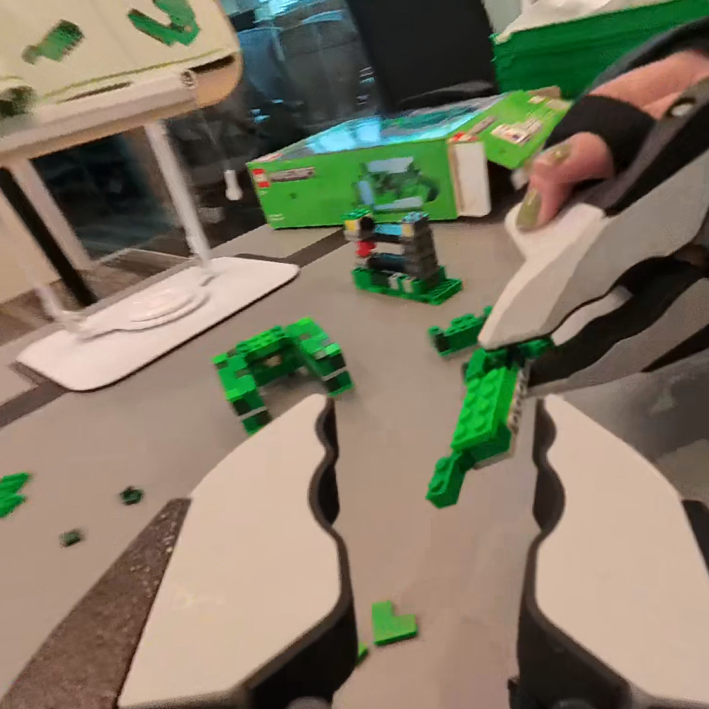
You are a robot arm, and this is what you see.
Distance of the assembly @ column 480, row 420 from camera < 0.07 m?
Nope
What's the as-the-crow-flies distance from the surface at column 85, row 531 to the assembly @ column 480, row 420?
It's about 23.0 cm.
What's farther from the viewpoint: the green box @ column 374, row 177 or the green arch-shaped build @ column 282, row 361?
It would be the green box.
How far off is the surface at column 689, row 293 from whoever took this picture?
About 17.6 cm.
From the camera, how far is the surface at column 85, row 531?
The camera is 28.0 cm from the surface at column 85, row 531.
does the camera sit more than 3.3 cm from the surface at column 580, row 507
Yep
